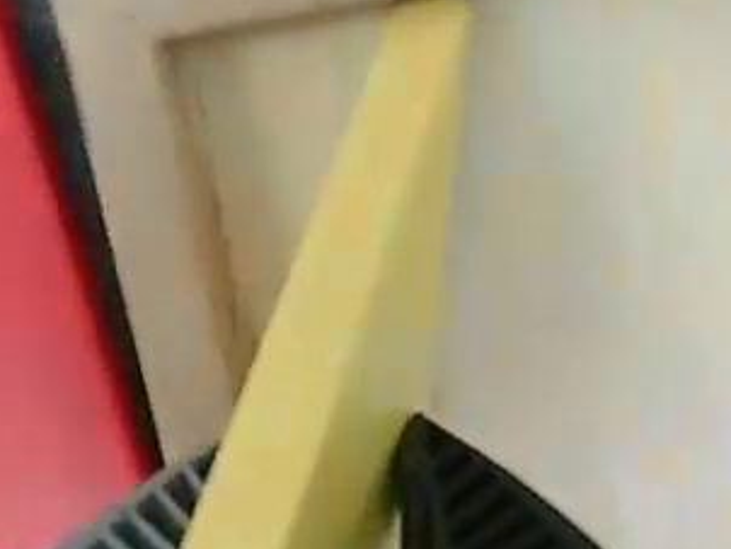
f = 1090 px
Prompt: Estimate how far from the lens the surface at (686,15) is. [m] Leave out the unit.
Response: 0.13

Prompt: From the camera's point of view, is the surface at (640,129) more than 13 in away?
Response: No.

